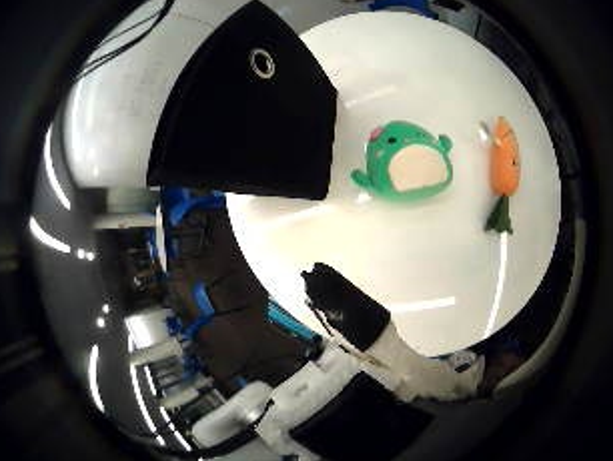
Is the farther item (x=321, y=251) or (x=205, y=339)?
(x=205, y=339)

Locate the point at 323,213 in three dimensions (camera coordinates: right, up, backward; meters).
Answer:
(0.037, 0.037, -0.322)

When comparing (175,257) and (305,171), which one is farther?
(175,257)

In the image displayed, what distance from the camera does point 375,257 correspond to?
270 mm

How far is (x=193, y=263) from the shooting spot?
9.484 ft

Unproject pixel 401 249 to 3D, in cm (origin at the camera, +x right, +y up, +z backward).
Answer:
(17.2, -3.6, -24.4)

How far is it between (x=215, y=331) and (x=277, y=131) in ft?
13.057

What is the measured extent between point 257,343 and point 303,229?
242.5 centimetres

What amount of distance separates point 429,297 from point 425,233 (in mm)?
122

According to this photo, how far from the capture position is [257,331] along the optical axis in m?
1.862

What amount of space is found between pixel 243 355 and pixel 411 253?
129.65 inches

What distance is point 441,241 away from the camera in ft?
0.670

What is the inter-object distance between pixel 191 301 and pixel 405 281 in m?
4.853

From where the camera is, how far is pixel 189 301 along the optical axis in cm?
334.8

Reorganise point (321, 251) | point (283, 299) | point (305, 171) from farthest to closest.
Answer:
1. point (283, 299)
2. point (321, 251)
3. point (305, 171)

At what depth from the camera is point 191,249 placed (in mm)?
2842

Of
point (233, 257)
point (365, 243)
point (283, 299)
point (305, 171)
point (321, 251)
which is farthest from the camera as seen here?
point (233, 257)

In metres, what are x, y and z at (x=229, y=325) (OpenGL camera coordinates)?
(-1.377, -1.723, -2.254)

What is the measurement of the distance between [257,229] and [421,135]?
0.429m

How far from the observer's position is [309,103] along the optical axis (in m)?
0.200

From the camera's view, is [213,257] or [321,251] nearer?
[321,251]

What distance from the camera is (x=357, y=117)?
26.3cm

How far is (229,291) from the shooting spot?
2123 mm
